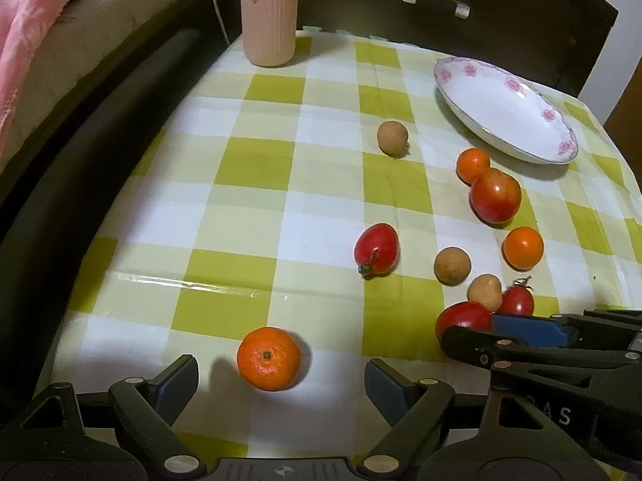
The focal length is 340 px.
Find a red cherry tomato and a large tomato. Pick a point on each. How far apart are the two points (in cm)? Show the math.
Red cherry tomato: at (378, 246), depth ≈ 19.4 cm
Large tomato: at (494, 191), depth ≈ 20.8 cm
Difference across the image ≈ 11.0 cm
Depth difference = 20.8 - 19.4 = 1.4 cm
Total distance = sqrt(difference across the image^2 + depth difference^2) = sqrt(11.0^2 + 1.4^2) = 11.1 cm
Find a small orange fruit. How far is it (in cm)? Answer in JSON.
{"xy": [474, 160], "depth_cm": 23.0}
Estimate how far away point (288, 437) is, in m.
0.166
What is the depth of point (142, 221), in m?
0.222
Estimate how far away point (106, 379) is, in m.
0.175
